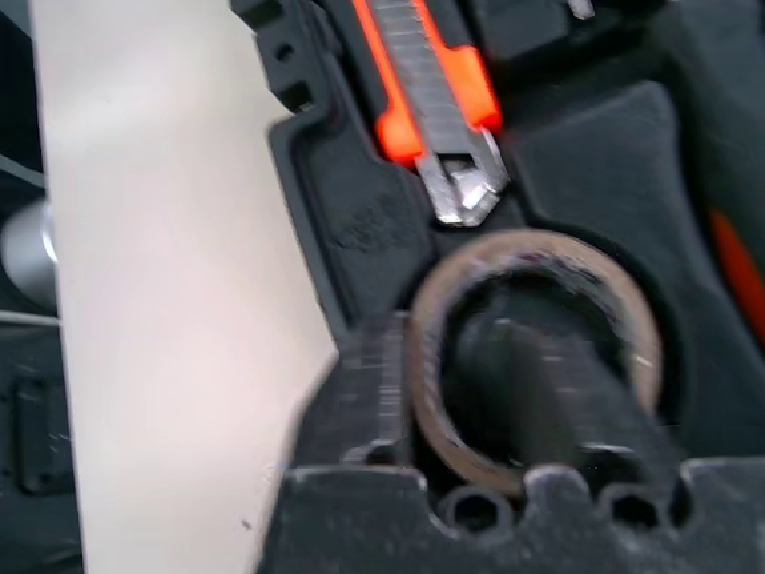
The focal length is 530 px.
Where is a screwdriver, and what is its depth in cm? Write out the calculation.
Pixel: (438, 123)
Endpoints: (377, 119), (495, 99)
Span in pixels = √((495 - 377)² + (119 - 99)²) = 120 px
Real span ≈ 2.7 cm
Distance = focal length × real span / span in pixels = 530 × 2.7 / 120 = 11.9 cm
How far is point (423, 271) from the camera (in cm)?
11.1
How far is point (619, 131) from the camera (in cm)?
10.6
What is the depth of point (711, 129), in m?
0.103
